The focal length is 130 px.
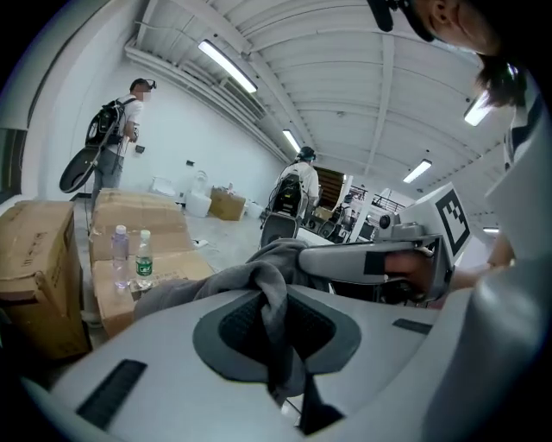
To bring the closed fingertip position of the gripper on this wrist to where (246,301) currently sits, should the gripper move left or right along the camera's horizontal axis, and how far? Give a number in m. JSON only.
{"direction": "left", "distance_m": 0.025}

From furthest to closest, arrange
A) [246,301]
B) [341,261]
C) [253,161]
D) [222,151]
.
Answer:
[253,161], [222,151], [341,261], [246,301]

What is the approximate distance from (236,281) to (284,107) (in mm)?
2962

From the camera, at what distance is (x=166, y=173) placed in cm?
219.9

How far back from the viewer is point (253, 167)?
3.93 metres

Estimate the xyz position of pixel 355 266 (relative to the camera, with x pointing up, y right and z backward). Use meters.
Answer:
(-0.036, 0.067, -0.090)

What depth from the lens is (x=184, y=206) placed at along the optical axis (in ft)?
9.07

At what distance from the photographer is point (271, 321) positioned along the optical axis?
8.4 centimetres

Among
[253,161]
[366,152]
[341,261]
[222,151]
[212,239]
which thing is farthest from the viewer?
[253,161]

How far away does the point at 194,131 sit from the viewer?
2248mm

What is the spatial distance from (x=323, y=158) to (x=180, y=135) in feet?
13.03

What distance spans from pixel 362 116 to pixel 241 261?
3.03m

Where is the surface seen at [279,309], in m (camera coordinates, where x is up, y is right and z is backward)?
(-0.066, 0.006, -0.085)

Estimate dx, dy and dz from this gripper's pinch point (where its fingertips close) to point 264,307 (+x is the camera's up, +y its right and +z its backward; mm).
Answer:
(-13, -14, 22)

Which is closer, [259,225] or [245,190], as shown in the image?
[259,225]

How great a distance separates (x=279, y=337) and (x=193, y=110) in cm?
350.8

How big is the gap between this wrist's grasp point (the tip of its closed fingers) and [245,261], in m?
1.66

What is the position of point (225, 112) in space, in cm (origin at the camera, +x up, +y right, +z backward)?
(254.4, -109.4, -243.7)

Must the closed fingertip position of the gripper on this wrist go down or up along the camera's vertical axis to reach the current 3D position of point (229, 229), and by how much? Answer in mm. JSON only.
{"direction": "down", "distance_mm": 118}

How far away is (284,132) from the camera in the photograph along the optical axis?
272.9 cm

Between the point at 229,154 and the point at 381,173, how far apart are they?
4.05 metres

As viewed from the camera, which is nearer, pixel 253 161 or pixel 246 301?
pixel 246 301

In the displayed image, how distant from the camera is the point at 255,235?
8.937 ft

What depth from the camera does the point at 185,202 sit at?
273.8 centimetres

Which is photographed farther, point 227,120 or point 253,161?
point 253,161

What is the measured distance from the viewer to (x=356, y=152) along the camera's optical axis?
2686mm

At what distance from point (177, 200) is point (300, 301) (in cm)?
337.7
